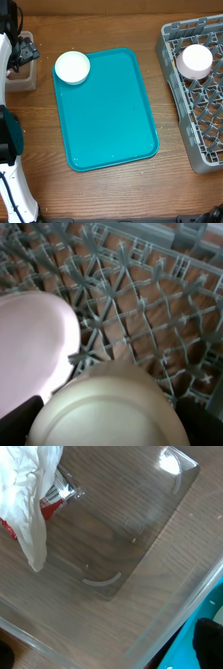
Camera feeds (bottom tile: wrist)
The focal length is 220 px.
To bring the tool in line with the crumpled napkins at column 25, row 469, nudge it left.
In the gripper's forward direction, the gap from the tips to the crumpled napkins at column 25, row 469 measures 10.7 centimeters.
